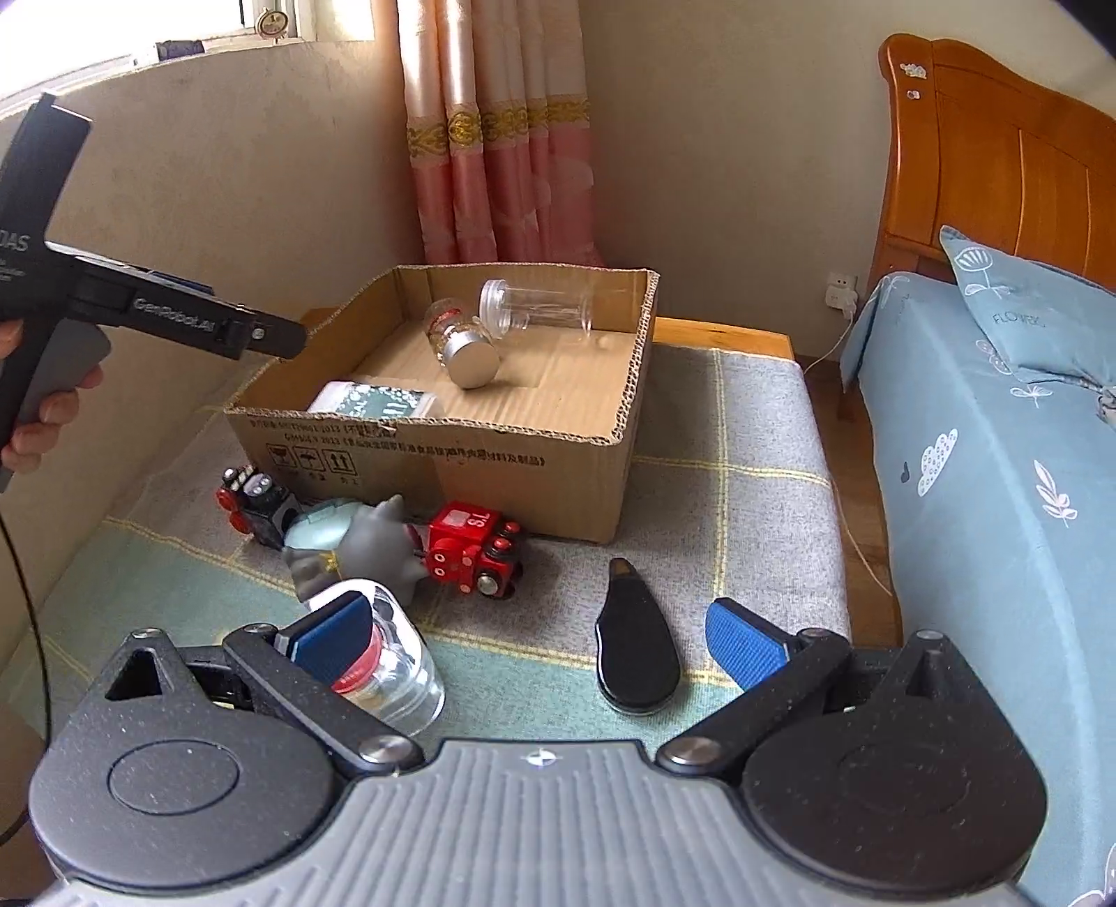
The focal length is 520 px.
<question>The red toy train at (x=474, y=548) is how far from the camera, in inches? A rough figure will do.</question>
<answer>Approx. 10in.</answer>
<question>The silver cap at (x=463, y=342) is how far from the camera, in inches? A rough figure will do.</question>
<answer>Approx. 14in.</answer>
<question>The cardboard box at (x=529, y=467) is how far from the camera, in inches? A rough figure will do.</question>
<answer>Approx. 10in.</answer>
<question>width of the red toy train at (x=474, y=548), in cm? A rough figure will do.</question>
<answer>Approx. 5cm.</answer>
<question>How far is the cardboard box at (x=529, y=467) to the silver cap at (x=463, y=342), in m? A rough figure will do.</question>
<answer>Approx. 0.14m.</answer>
